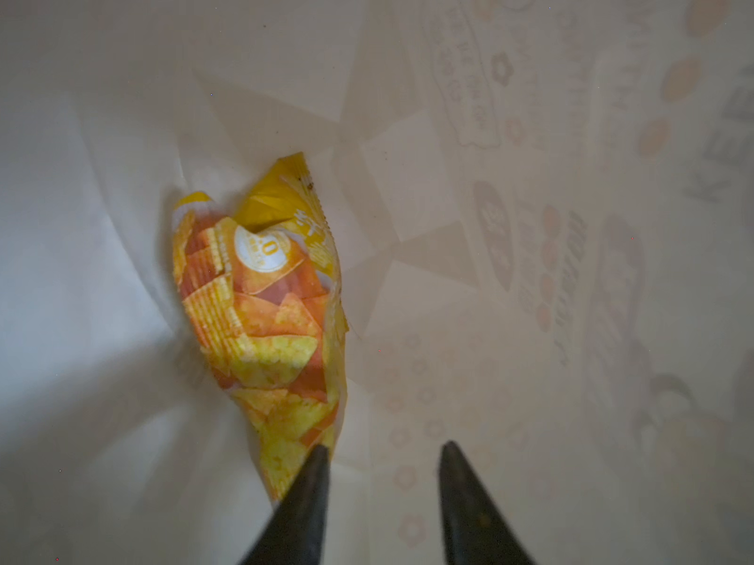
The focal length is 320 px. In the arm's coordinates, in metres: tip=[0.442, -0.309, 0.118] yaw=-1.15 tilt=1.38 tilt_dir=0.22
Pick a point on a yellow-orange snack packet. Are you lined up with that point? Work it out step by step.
Yellow-orange snack packet: at (260, 314)
Where the gripper would land if it went straight down: (213, 524)
Error right in the image ≈ -0.033 m, ignoring height (the point only appears right of the landing spot because of the viewpoint)
Error up in the image ≈ 0.055 m
Image right, in the arm's axes = (cos(yaw), sin(yaw)) = (cos(-1.15), sin(-1.15)) = (0.408, -0.913)
Image up, in the arm's axes = (-sin(yaw), cos(yaw)) = (0.913, 0.408)
Move = error right × image right + error up × image up = -0.033 × (0.408, -0.913) + 0.055 × (0.913, 0.408) = (0.037, 0.053) m
Goal = tip + move = (0.442, -0.309) + (0.037, 0.053) = (0.479, -0.256) m
Length of the move = √(0.037² + 0.053²) = 0.065 m
Lined up (within 0.02 m)? 0.065 ≥ 0.02, so no
